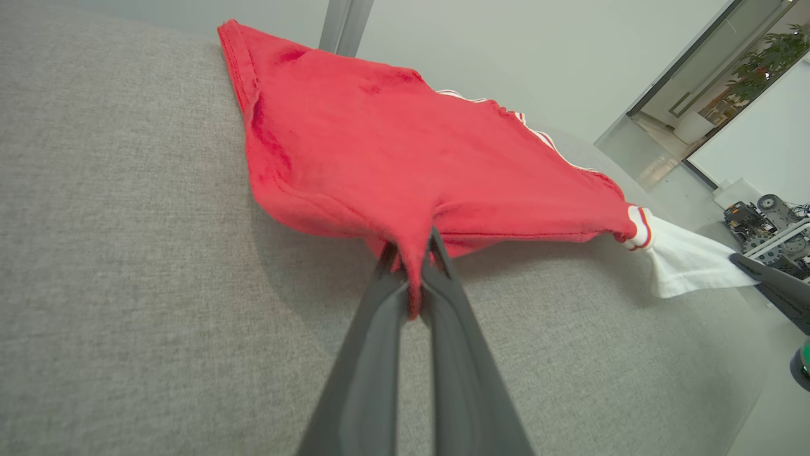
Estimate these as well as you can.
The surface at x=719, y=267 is 5.3 centimeters above the table.
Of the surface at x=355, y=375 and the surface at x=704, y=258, the surface at x=704, y=258 is lower.
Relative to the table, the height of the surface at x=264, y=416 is 0.0 centimeters.
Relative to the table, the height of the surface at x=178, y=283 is 0.0 centimeters.
